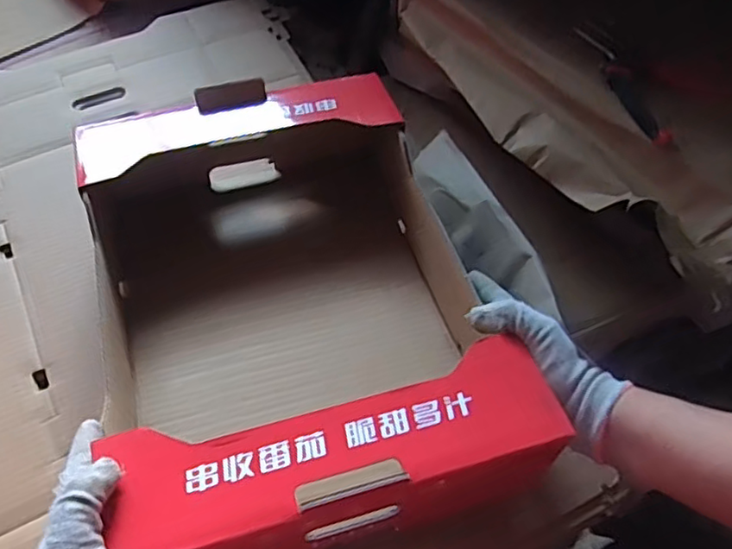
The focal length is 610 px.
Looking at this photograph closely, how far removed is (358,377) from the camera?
1.690 feet

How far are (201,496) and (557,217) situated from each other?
1.785ft

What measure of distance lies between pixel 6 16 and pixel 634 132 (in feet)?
2.93

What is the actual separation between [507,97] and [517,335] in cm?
36.5

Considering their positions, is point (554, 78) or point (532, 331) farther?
point (554, 78)

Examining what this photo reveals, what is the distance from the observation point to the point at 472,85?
708 mm

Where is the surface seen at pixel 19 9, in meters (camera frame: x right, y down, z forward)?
(-0.530, -0.405, 0.909)

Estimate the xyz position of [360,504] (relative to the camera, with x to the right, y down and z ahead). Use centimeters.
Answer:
(-0.4, 14.2, 37.5)

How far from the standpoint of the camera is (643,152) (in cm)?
63.8

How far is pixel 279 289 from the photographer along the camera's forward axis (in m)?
0.59

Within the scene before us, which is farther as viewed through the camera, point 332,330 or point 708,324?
point 708,324

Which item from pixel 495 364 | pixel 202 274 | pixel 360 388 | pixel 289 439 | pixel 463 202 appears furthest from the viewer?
pixel 463 202

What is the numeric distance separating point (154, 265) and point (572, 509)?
1.431 feet

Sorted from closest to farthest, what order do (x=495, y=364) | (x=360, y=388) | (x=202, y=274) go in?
(x=495, y=364), (x=360, y=388), (x=202, y=274)

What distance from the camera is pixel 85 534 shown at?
1.027ft

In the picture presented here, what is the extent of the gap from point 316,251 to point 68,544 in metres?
0.35

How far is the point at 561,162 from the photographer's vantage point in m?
0.66

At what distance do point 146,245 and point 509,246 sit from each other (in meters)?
0.36

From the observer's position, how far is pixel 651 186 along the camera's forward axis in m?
0.64

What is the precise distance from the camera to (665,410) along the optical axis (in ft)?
1.29

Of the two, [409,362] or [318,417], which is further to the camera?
[409,362]

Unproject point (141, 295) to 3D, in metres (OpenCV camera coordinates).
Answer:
(-0.217, 0.021, 0.579)

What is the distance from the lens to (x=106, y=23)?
35.02 inches
